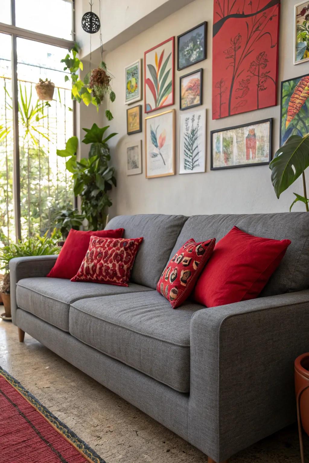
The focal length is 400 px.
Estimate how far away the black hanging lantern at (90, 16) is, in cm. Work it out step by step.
Edge pixels: (90, 0), (92, 34)
Real size: about 31.8 cm
Size in the image = sqrt((92 - 90)^2 + (34 - 0)^2) = 34 px
Distance from the camera = focal length * real size / size in the image = 400 * 31.8 / 34 = 374.1 cm
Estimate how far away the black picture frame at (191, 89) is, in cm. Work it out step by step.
Edge pixels: (202, 68), (180, 110)
Real size: about 35.0 cm
Size in the image = sqrt((202 - 180)^2 + (110 - 68)^2) = 47 px
Distance from the camera = focal length * real size / size in the image = 400 * 35.0 / 47 = 297.9 cm
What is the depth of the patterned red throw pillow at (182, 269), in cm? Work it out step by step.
Edge pixels: (212, 238), (174, 308)
Real size: about 38.9 cm
Size in the image = sqrt((212 - 174)^2 + (308 - 238)^2) = 80 px
Distance from the camera = focal length * real size / size in the image = 400 * 38.9 / 80 = 194.5 cm
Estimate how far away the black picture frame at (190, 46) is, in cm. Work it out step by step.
Edge pixels: (206, 22), (178, 70)
Real size: about 41.5 cm
Size in the image = sqrt((206 - 178)^2 + (70 - 22)^2) = 56 px
Distance from the camera = focal length * real size / size in the image = 400 * 41.5 / 56 = 296.4 cm
